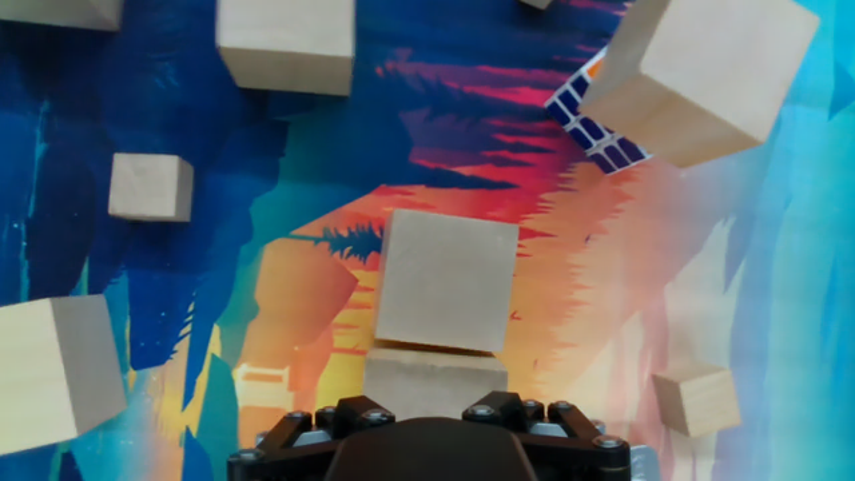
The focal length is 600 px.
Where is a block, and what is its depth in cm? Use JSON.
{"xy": [60, 374], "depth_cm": 25.0}
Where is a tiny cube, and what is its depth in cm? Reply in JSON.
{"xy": [152, 178], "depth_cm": 28.6}
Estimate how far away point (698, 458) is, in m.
0.35
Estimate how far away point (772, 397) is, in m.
0.36
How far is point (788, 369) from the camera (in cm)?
35.9
